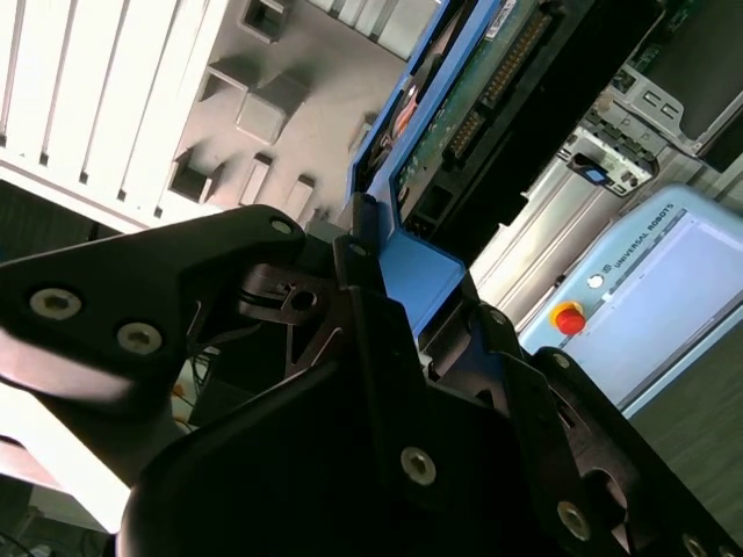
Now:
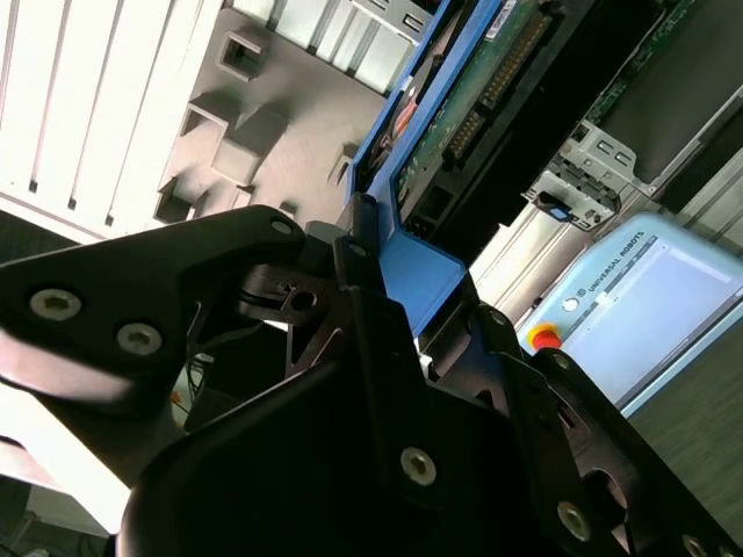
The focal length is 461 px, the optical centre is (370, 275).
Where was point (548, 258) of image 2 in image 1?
[571, 234]
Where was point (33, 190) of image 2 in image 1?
[43, 163]
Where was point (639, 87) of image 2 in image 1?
[672, 51]
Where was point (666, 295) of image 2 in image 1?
[693, 272]
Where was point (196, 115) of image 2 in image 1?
[215, 79]
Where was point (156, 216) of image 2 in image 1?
[171, 187]
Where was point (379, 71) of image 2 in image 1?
[403, 35]
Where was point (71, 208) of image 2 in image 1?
[82, 182]
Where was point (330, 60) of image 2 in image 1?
[353, 24]
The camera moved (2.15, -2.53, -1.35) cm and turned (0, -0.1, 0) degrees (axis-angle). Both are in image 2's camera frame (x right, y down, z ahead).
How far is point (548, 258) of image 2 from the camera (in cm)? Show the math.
Same point in image 1: (571, 234)
Lens distortion: small
Corrected for the turn = (571, 234) rotated by (0, 0.1, 0) degrees = (572, 234)
Disparity in x = 572 − 548 = 24 px
Pixels from centre = 572 − 370 = 202 px
Depth = (focal length × move right − pixels from centre × move ahead) ÷ disparity = (461 × 2.15 − 202 × (-1.35)) ÷ 24 = (991.15 − (-272.7)) ÷ 24 = 1263.85 ÷ 24 = 52.7 cm
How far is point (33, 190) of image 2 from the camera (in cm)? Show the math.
Same point in image 1: (43, 163)
Lens distortion: small
Corrected for the turn = (43, 163) rotated by (0, 0.1, 0) degrees = (44, 163)
Disparity in y = 163 − 190 = -27 px
Pixels from centre = 163 − 275 = -112 px
Depth = (focal length × move down − pixels from centre × move ahead) ÷ disparity = (461 × (-2.53) − (-112) × (-1.35)) ÷ (-27) = (-1166.33 − 151.2) ÷ (-27) = -1317.53 ÷ (-27) = 48.8 cm
